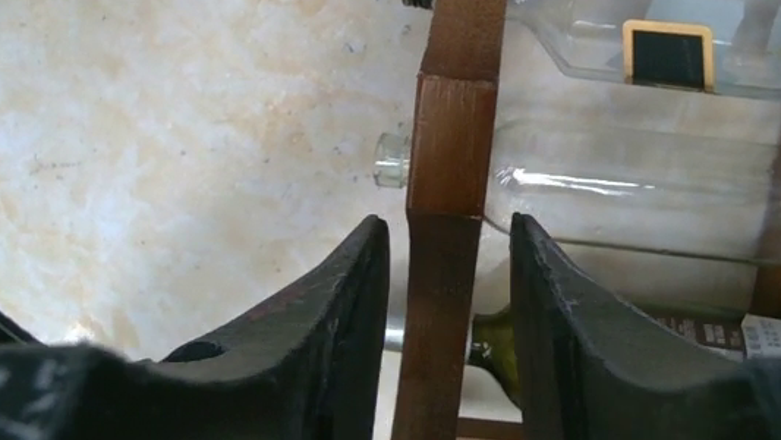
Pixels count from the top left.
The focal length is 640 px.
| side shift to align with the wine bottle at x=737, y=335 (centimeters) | 14.3 right |
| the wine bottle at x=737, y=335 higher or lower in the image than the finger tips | lower |
